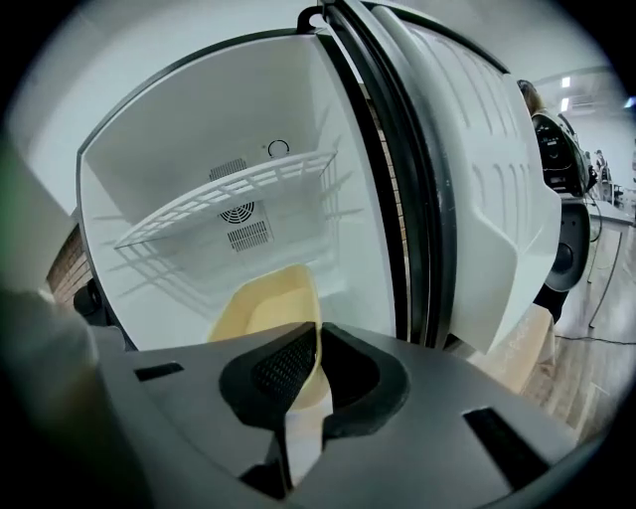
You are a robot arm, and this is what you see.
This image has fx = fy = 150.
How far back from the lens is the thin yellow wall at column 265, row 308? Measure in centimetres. Around 19.3 cm.
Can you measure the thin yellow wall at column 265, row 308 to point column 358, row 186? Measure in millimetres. Roughly 193 mm in a straight line.
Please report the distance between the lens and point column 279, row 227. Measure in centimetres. Point column 279, row 227 sits about 33.4 cm away.
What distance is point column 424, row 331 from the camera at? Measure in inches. Roughly 5.4 in.
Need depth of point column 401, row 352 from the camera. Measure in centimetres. 6.1 cm or so.
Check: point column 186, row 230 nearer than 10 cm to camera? No
